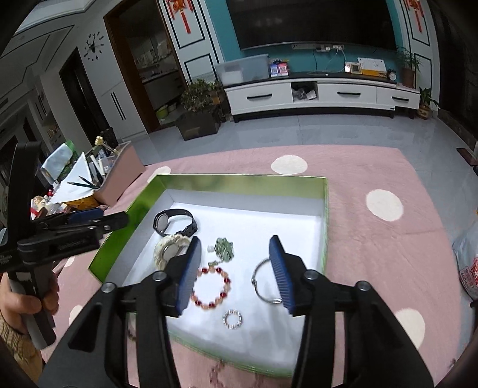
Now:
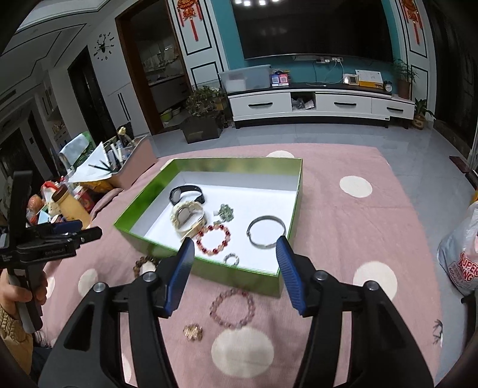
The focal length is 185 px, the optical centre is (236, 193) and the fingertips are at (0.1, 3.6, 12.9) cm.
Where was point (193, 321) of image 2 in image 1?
[191, 385]
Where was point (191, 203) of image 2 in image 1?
[178, 237]
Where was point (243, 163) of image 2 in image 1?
[244, 181]
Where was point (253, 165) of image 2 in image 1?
[257, 184]
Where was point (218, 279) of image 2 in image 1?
[216, 352]
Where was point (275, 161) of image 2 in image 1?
[288, 179]
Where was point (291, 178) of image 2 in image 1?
[310, 200]
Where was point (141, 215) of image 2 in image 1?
[121, 250]
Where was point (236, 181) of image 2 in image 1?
[236, 202]
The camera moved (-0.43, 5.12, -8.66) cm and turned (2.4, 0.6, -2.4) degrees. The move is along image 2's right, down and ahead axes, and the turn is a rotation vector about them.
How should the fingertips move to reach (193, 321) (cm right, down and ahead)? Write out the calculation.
In image 1: (191, 385)
Lens distortion: too large to triangulate
Depth: about 19.2 cm
Right of the camera: about -5.6 cm
Down from the camera: about 16.7 cm
From the fingertips = (right, down, depth) - fingertips = (-5.6, 16.7, 19.2) - (0.1, 3.6, 12.9) = (-5.7, 13.1, 6.3) cm
Is that point where the fingertips would close? no
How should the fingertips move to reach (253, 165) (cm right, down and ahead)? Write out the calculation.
In image 1: (257, 184)
Lens distortion: small
Corrected for the turn = (257, 184) rotated by (-2.4, -0.6, 2.4) degrees = (255, 193)
Disparity in y = 193 - 165 = 28 px
Pixels from centre = 193 - 193 = 0 px
Depth = (focal length * move down - pixels from centre * move ahead) / disparity = (185 * 5.12 - 0 * (-8.66)) / 28 = (947.2 - 0) / 28 = 947.2 / 28 = 33.8 cm
Right of the camera = (x - centre x) * depth / focal length = (253 - 236) * 33.8 / 185 = 3.1 cm
Down from the camera = (y - centre y) * depth / focal length = (165 - 193) * 33.8 / 185 = -5.1 cm
From the fingertips = (right, down, depth) - fingertips = (3.1, -5.1, 33.8) - (0.1, 3.6, 12.9) = (3.0, -8.7, 20.9) cm
Is that point where the fingertips would close? no
